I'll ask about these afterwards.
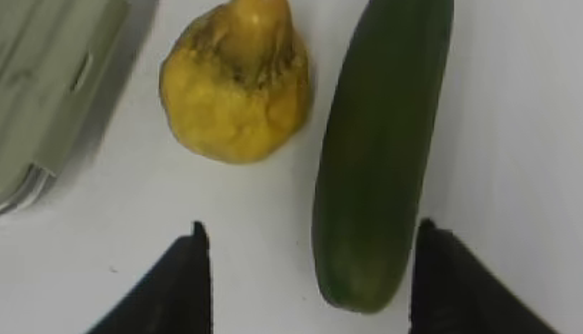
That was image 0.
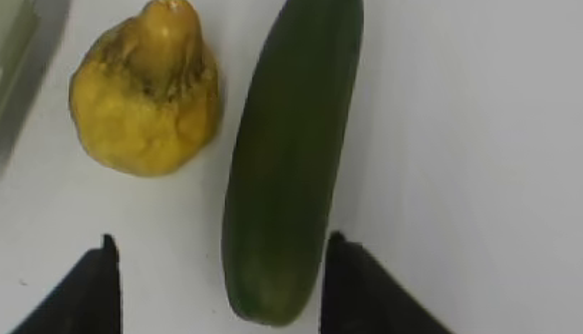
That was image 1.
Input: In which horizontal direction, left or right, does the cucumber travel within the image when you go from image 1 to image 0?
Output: Right.
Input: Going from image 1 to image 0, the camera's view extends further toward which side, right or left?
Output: Left.
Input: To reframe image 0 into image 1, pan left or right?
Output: Right.
